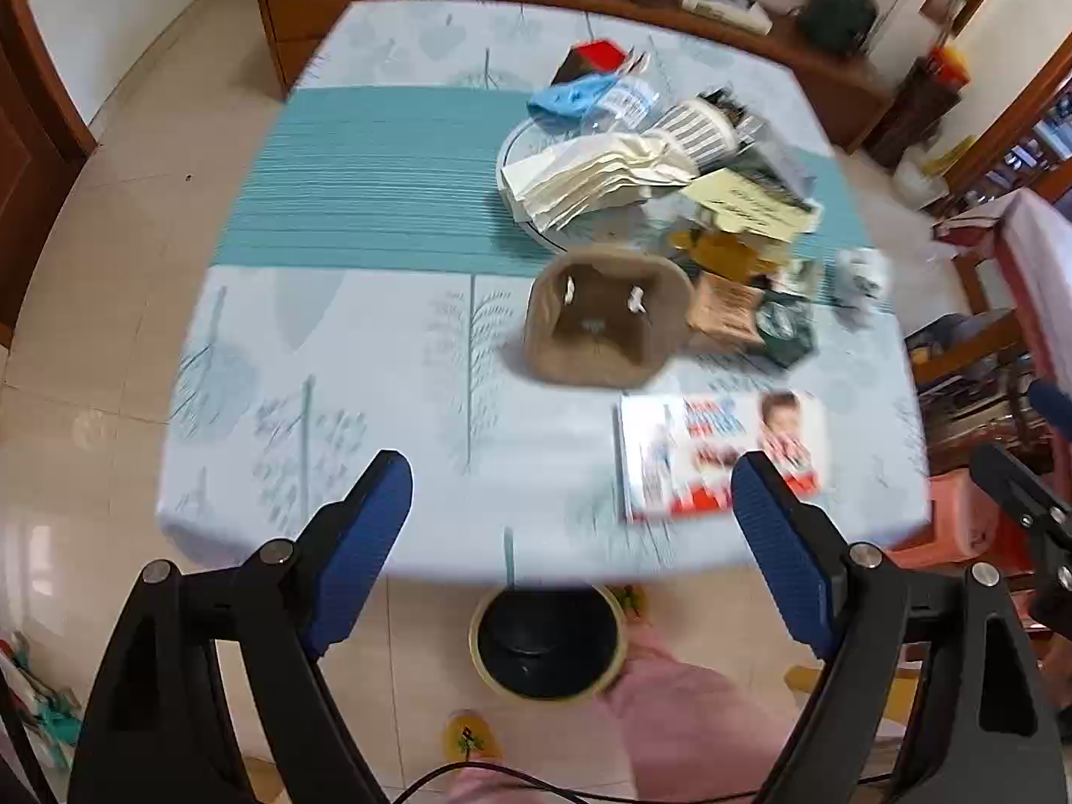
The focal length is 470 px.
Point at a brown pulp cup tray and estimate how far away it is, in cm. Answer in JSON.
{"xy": [606, 328], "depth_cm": 34.2}
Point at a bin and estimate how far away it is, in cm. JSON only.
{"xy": [548, 643], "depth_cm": 80.2}
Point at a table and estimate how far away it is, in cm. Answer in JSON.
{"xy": [339, 351], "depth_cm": 31.3}
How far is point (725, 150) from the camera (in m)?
0.418
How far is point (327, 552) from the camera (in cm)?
7.6
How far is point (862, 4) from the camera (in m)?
1.152
